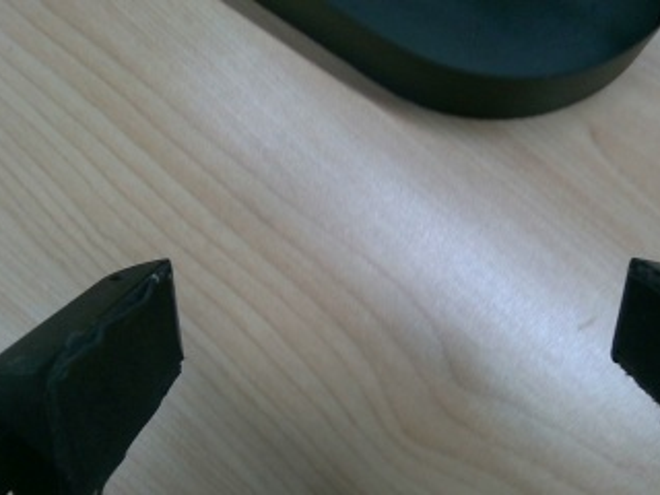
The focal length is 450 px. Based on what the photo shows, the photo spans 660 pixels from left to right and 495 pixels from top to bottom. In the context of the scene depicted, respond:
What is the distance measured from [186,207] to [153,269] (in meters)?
0.102

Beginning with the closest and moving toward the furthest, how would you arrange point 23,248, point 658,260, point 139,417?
1. point 139,417
2. point 658,260
3. point 23,248

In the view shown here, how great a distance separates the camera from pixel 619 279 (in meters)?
0.158

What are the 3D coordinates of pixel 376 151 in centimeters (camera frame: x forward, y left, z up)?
(17.9, -1.9, 3.8)

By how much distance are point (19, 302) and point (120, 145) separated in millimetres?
73

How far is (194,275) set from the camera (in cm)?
17.4

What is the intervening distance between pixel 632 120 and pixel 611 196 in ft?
0.114

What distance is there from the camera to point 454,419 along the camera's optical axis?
0.501 feet

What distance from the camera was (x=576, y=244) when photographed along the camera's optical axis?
16.3cm

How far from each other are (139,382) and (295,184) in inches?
4.50

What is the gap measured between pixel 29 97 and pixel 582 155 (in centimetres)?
23.4

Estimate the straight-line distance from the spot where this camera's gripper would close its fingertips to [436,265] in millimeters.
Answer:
60

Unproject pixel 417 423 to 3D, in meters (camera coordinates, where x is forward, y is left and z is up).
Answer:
(0.154, -0.030, -0.061)

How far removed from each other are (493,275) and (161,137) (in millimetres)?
145

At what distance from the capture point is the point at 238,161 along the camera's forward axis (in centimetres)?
18.4

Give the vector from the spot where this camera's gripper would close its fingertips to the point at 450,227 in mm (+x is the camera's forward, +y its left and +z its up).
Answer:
(57, -31, 14)

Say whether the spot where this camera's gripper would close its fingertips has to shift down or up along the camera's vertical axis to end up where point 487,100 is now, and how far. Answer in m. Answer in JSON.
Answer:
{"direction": "up", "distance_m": 0.062}

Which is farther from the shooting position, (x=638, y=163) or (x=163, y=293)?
(x=638, y=163)

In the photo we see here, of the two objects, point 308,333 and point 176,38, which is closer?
point 308,333

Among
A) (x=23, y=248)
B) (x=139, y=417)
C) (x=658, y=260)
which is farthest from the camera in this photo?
(x=23, y=248)

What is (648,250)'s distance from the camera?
0.159 metres

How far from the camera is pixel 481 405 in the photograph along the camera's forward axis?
0.153 m

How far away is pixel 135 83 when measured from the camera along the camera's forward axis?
0.198 meters

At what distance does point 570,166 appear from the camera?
0.170m

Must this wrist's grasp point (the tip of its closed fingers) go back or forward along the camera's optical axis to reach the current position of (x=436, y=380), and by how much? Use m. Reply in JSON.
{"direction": "forward", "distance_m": 0.045}

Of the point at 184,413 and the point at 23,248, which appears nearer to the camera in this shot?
the point at 184,413

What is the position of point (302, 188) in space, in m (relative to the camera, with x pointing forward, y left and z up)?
(0.179, 0.011, 0.023)
